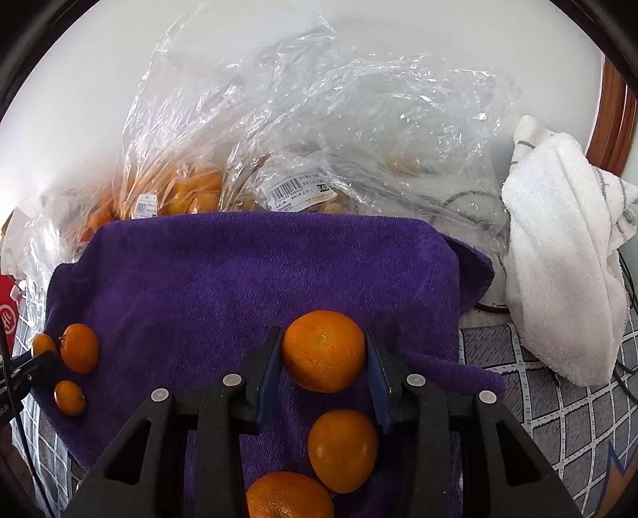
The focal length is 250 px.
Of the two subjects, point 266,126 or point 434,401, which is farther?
point 266,126

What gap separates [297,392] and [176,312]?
106mm

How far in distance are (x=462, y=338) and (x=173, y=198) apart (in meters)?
0.271

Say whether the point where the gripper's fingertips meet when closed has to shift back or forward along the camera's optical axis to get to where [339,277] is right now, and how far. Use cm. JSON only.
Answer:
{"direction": "forward", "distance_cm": 2.8}

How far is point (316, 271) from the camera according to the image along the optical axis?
16.2cm

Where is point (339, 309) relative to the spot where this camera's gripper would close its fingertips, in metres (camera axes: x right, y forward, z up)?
(0.008, 0.017, 0.014)

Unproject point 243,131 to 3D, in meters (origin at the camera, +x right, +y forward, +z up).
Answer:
(-0.080, 0.209, 0.141)

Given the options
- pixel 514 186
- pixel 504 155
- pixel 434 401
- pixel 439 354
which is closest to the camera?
pixel 434 401

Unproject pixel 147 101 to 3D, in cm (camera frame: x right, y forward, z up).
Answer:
(-18.8, 16.3, 18.1)

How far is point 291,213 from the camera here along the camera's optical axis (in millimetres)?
157

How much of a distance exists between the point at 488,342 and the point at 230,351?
0.158 m

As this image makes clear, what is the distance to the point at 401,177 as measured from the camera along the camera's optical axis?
0.191 meters

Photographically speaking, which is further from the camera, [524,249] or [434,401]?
[524,249]

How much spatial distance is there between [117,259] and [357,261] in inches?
9.19

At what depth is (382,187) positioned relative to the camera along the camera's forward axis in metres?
0.170

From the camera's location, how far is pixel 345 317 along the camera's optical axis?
0.368ft

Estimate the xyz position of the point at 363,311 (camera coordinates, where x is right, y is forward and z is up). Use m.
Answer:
(0.023, 0.144, -0.024)

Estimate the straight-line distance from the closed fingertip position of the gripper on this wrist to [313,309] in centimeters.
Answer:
2.4

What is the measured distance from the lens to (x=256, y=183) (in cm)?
18.1

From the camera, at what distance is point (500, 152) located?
0.566 feet

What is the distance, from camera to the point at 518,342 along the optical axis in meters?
0.117

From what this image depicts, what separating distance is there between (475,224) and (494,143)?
3.44 inches

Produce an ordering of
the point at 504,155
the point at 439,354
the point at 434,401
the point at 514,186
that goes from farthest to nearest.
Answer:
the point at 504,155
the point at 514,186
the point at 439,354
the point at 434,401

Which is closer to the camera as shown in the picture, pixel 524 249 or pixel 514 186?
pixel 524 249

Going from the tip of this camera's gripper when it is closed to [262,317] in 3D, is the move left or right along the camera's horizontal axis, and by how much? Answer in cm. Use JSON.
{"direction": "left", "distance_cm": 3.9}

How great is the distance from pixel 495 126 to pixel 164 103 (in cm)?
33.3

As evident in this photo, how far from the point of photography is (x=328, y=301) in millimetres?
151
